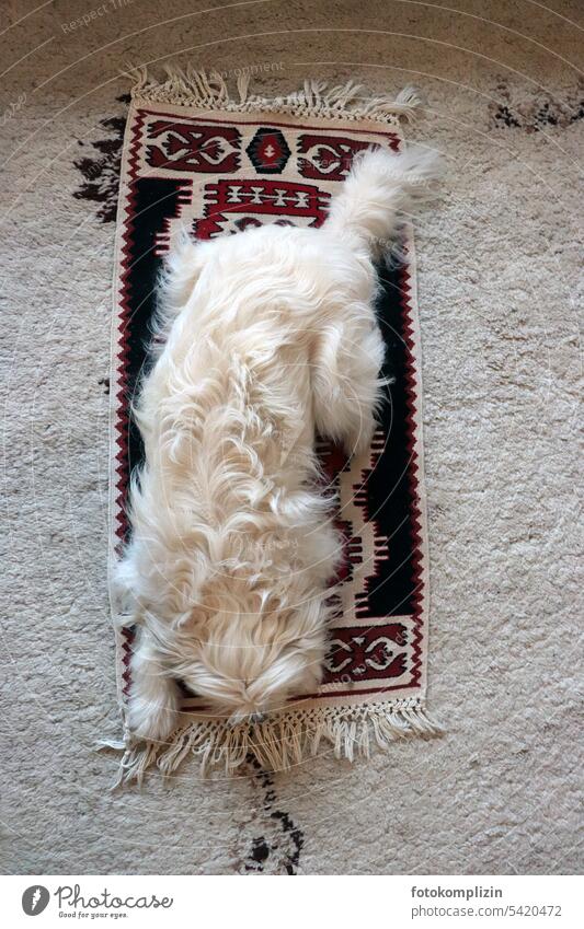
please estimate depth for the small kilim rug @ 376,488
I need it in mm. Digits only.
1515
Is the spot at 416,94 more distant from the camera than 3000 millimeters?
no
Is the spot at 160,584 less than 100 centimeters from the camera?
no
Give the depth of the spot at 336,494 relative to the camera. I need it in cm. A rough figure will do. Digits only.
149
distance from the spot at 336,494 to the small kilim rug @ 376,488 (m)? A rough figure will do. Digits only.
0.06
